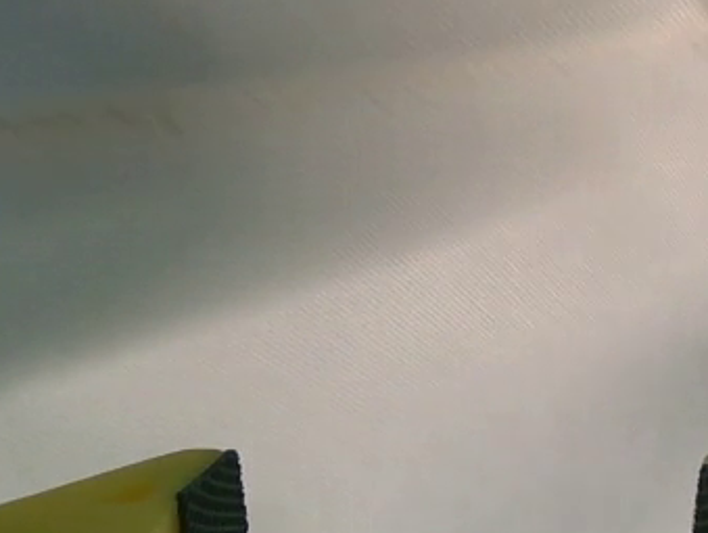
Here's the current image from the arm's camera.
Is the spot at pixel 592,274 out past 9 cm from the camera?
Yes
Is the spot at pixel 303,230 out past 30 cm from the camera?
No
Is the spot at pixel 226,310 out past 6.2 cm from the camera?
Yes
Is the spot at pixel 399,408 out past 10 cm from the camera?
Yes
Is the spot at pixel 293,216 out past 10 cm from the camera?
Yes
